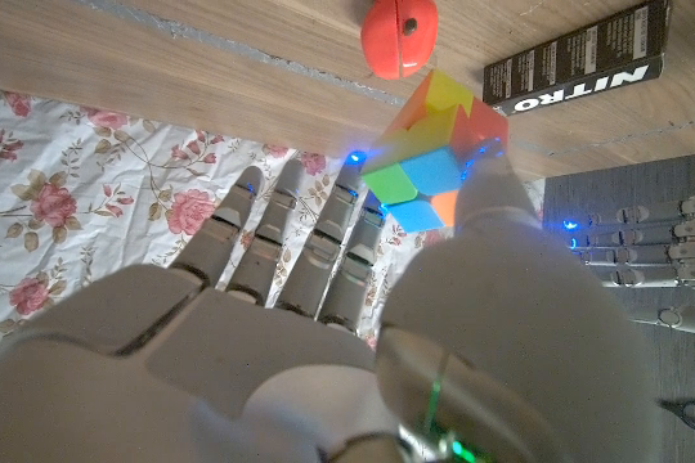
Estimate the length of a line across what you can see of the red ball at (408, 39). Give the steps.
Actual span ≈ 5.7 cm
Opposite edges: (361, 39), (435, 39)
Span in the image = 435 − 361 = 74 px
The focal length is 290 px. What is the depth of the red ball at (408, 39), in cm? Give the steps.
Distance from the camera = focal length × actual span / span in the image = 290 × 5.7 / 74 = 22.3 cm
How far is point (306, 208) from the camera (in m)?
0.615
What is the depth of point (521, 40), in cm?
27.5
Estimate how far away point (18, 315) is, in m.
0.421
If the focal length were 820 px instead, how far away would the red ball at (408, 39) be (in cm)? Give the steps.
Distance from the camera = focal length × actual span / span in the image = 820 × 5.7 / 74 = 63.2 cm
